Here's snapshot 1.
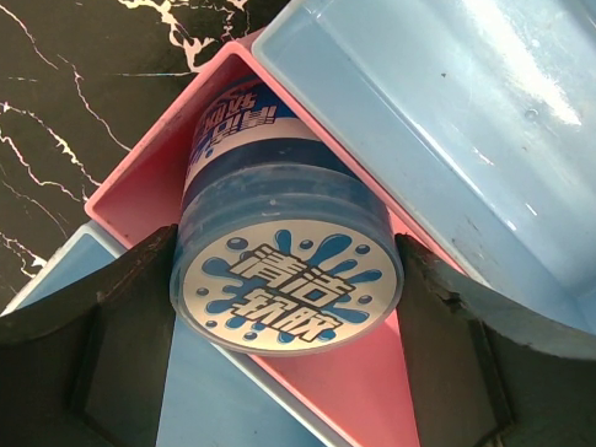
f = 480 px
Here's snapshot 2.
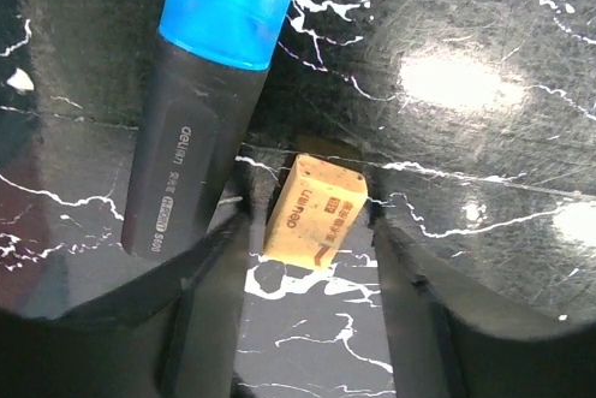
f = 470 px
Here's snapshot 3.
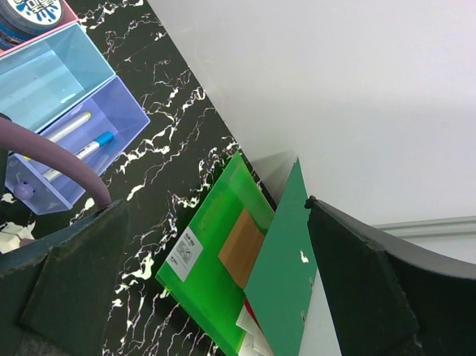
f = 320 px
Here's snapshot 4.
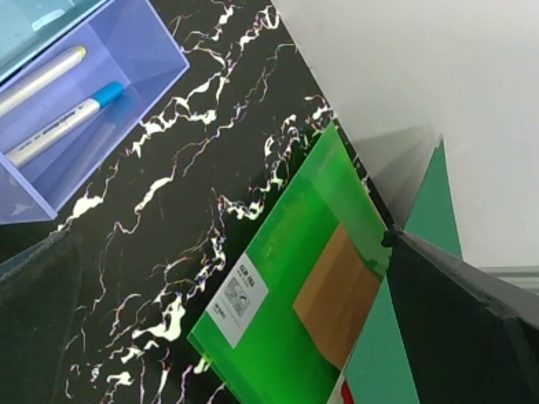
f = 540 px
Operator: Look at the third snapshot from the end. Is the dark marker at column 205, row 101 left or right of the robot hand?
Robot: left
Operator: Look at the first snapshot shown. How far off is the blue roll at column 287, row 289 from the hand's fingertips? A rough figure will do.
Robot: 1 in
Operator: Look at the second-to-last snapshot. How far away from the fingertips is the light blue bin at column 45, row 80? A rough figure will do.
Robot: 14 in
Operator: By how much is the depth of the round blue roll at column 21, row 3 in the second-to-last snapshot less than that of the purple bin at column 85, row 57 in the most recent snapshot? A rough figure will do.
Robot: 4 in
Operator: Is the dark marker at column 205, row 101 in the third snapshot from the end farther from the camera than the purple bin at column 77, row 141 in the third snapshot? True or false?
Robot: false
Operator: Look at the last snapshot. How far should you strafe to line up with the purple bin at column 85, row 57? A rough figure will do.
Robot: left 5 in
